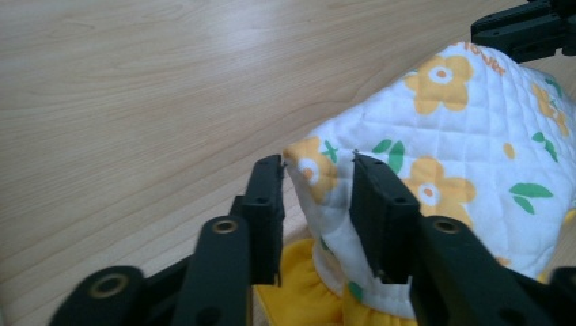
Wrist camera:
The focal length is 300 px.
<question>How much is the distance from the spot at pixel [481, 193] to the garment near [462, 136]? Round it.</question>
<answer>Approx. 2 centimetres.</answer>
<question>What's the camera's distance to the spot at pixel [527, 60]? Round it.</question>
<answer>Approx. 17 centimetres.</answer>
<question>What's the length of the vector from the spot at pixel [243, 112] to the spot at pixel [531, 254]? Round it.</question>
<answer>Approx. 17 centimetres.</answer>
